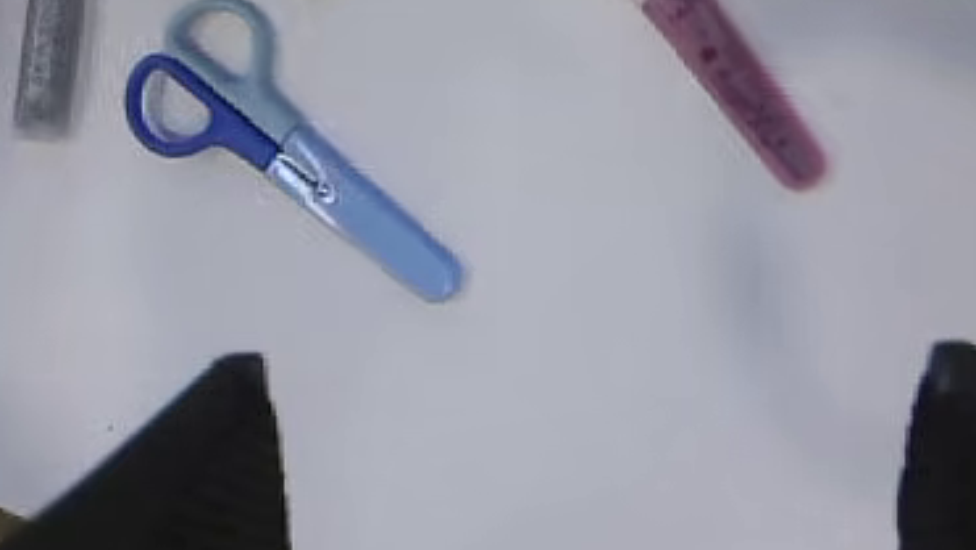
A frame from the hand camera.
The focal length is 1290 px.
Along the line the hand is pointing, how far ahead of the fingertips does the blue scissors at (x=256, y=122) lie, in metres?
Approx. 0.262 metres.

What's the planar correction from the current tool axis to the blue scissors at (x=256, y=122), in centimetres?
You'd move 9.6 centimetres to the left and 9.3 centimetres down.

